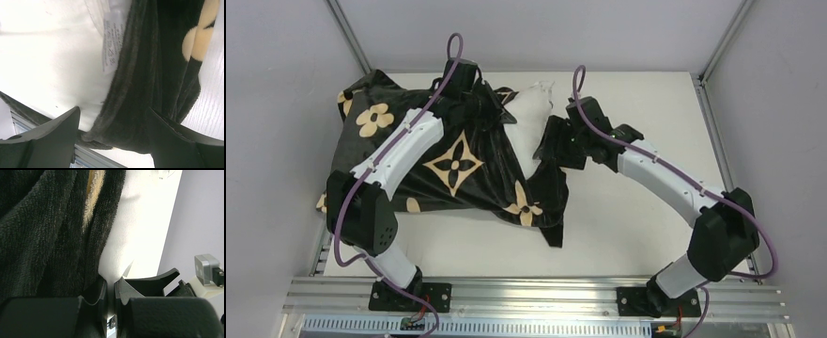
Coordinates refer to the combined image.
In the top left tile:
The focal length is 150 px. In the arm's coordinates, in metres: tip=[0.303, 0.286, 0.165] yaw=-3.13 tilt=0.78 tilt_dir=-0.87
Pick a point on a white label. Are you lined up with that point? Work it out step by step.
White label: at (112, 38)
Going straight down, the gripper lands at: (112, 111)
Error right in the image: about 0.004 m
Error up in the image: about 0.069 m
Image right, in the arm's axes = (cos(yaw), sin(yaw)) = (cos(-3.13), sin(-3.13)) = (-1.000, -0.012)
Image up, in the arm's axes = (-sin(yaw), cos(yaw)) = (0.012, -1.000)
Move = error right * image right + error up * image up = 0.004 * (-1.000, -0.012) + 0.069 * (0.012, -1.000) = (-0.003, -0.069) m
Goal = tip + move = (0.303, 0.286) + (-0.003, -0.069) = (0.300, 0.217) m
Length of the move = sqrt((-0.003)^2 + (-0.069)^2) = 0.069 m
Lined up (within 0.02 m)? 0.069 >= 0.02, so no
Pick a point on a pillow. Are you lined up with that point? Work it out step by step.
Pillow: at (47, 57)
Going straight down, the gripper lands at: (112, 111)
Error right in the image: about -0.041 m
Error up in the image: about 0.053 m
Image right, in the arm's axes = (cos(yaw), sin(yaw)) = (cos(-3.13), sin(-3.13)) = (-1.000, -0.012)
Image up, in the arm's axes = (-sin(yaw), cos(yaw)) = (0.012, -1.000)
Move = error right * image right + error up * image up = -0.041 * (-1.000, -0.012) + 0.053 * (0.012, -1.000) = (0.042, -0.053) m
Goal = tip + move = (0.303, 0.286) + (0.042, -0.053) = (0.345, 0.233) m
Length of the move = sqrt(0.042^2 + (-0.053)^2) = 0.068 m
Lined up (within 0.02 m)? 0.068 >= 0.02, so no
